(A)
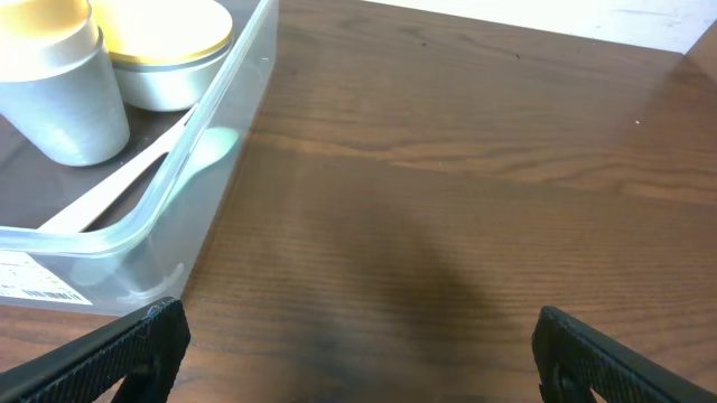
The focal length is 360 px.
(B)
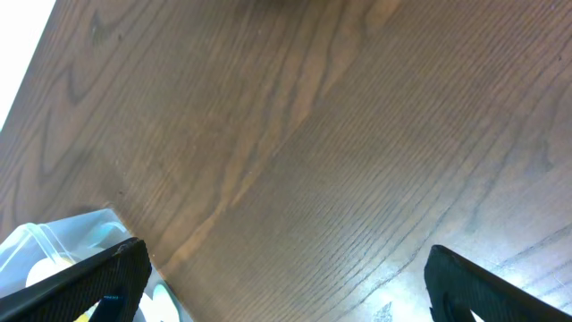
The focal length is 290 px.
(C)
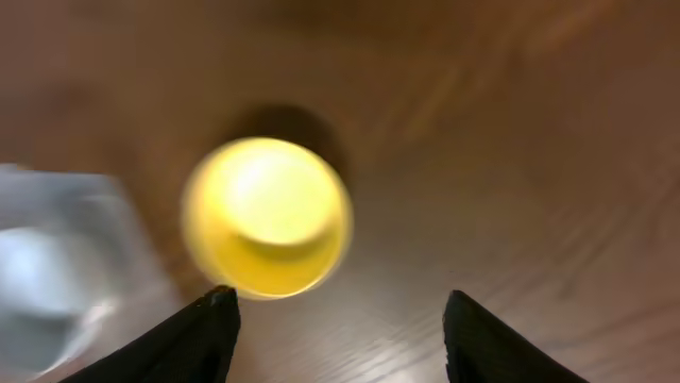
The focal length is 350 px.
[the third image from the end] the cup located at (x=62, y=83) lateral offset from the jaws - 17.5 cm to the left
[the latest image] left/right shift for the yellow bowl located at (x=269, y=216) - 5.8 cm to the left
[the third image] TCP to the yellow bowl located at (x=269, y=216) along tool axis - 18.2 cm
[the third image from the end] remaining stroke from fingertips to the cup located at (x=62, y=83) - 15.0 cm
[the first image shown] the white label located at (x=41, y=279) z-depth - 17.3 cm
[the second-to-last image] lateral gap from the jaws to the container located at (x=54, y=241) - 23.0 cm to the left
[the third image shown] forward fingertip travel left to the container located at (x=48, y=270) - 17.8 cm
